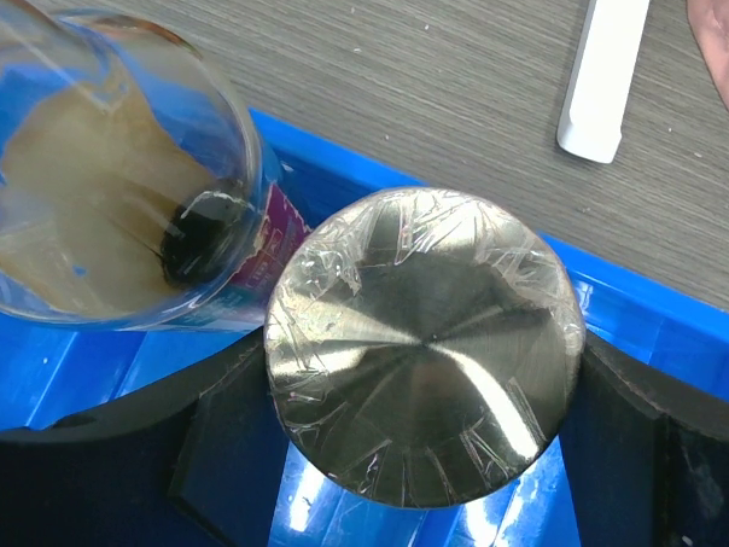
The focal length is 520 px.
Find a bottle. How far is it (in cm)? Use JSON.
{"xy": [117, 223], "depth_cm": 9.4}
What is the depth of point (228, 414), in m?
0.10
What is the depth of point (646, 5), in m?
0.29
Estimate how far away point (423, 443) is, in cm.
10.8
